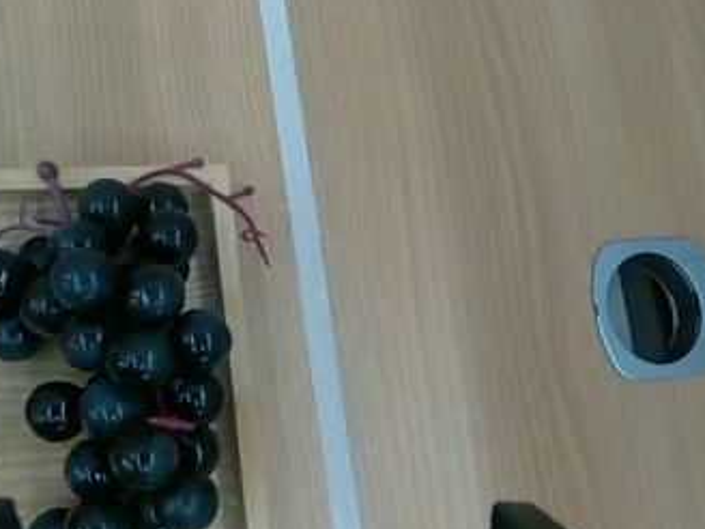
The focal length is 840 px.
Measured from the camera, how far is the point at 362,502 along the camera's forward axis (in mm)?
342

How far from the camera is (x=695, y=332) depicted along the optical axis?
414mm

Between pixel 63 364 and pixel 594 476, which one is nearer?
pixel 63 364

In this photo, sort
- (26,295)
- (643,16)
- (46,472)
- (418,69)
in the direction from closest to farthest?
1. (26,295)
2. (46,472)
3. (418,69)
4. (643,16)

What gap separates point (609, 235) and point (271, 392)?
187mm

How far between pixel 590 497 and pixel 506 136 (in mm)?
174

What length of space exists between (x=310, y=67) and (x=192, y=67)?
0.053 metres

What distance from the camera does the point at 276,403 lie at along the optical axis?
1.118 feet

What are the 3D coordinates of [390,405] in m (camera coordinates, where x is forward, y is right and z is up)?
(0.356, 0.016, -0.061)

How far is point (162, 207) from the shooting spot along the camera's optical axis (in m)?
0.307

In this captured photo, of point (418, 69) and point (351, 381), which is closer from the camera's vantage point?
point (351, 381)

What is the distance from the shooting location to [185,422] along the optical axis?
0.872ft

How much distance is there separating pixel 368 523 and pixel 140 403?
0.124m

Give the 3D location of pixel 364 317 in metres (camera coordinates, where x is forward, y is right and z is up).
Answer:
(0.362, 0.005, -0.023)

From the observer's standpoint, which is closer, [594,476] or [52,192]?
[52,192]

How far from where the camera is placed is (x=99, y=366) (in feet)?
0.886

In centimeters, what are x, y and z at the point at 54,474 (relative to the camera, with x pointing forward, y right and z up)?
(30.1, -10.9, -7.7)

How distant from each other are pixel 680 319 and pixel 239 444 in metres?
0.233

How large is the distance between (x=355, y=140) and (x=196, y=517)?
0.617ft

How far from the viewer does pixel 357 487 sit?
13.52 inches

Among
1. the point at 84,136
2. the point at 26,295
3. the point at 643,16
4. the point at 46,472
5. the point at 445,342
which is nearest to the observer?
the point at 26,295

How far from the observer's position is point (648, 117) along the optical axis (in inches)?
17.16

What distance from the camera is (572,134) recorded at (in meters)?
0.418
